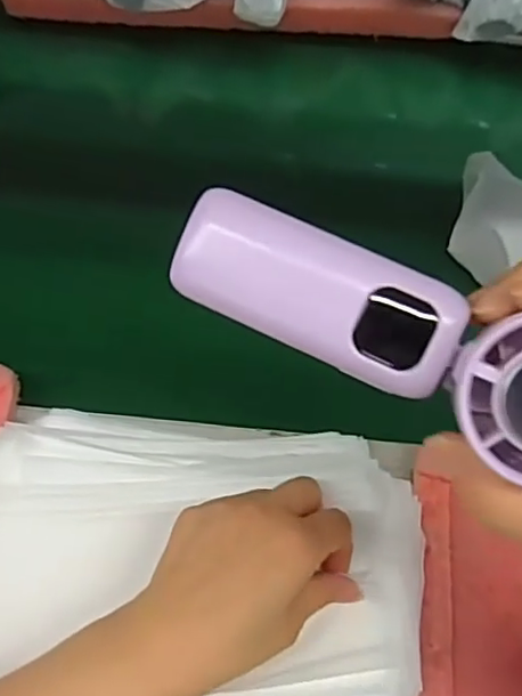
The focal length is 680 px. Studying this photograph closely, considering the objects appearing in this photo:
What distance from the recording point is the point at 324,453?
1.393 feet

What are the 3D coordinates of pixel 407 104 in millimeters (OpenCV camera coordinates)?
(150, -250, 707)

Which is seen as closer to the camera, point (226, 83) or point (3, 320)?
point (3, 320)

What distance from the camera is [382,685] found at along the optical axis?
0.360 meters

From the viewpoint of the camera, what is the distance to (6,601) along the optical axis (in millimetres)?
362

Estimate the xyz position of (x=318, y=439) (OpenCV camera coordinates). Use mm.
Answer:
(37, 60, 441)

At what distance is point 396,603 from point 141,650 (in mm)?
150

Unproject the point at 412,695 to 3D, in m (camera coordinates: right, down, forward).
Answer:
(0.082, 0.190, 0.370)

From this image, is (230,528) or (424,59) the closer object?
(230,528)

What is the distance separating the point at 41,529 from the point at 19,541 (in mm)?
13

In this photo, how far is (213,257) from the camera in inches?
9.06

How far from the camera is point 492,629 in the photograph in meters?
0.401

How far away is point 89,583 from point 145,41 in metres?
0.516

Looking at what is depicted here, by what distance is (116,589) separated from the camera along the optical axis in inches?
14.19

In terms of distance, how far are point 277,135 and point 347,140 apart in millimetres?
77

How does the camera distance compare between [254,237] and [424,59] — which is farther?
[424,59]

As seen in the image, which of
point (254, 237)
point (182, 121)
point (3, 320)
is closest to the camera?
point (254, 237)

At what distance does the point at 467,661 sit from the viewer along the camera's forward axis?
1.293ft

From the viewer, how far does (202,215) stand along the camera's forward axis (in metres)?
0.230

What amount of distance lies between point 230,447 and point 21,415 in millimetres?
145

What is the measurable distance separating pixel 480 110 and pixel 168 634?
582 mm

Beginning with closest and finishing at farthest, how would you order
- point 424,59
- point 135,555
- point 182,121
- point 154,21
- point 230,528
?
point 230,528 < point 135,555 < point 154,21 < point 424,59 < point 182,121

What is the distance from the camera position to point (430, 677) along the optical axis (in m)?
0.389
